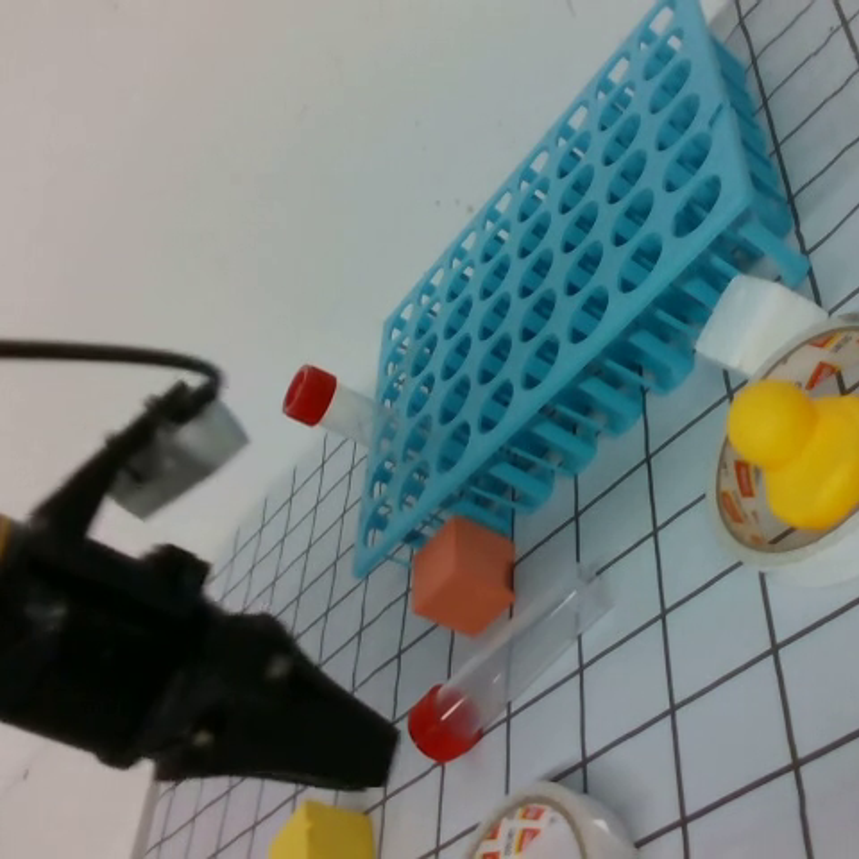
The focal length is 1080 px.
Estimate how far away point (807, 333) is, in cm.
36.8
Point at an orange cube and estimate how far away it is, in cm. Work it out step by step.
Pixel: (462, 573)
Edges: (443, 625), (486, 528)
Apparent size = sqrt((486 - 443)**2 + (625 - 528)**2) = 106 px
Physical size ~ 4.7 cm
Depth = focal length * physical size / apparent size = 1080 * 4.7 / 106 = 47.9 cm
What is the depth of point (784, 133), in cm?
47.2
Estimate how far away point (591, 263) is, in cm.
47.3
